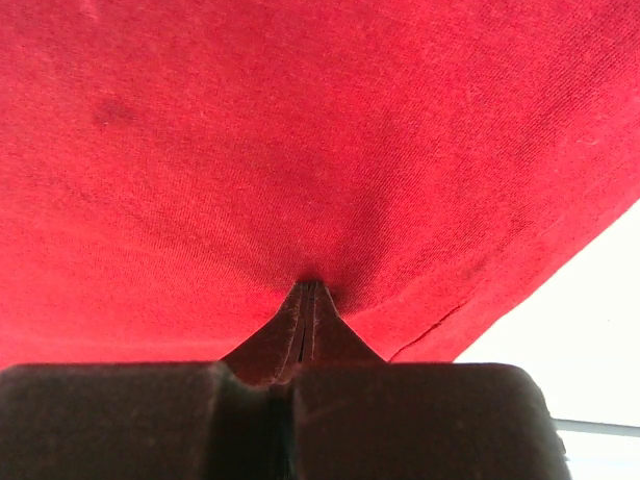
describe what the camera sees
A dark gripper with its tips close together at the bottom of the frame points at a red cloth that fills most of the view, with a white surface showing at the lower right.
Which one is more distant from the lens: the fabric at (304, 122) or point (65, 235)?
point (65, 235)
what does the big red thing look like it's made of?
It looks like soft knit fabric.
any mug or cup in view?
No, none in view.
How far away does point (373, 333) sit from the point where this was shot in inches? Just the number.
6.7
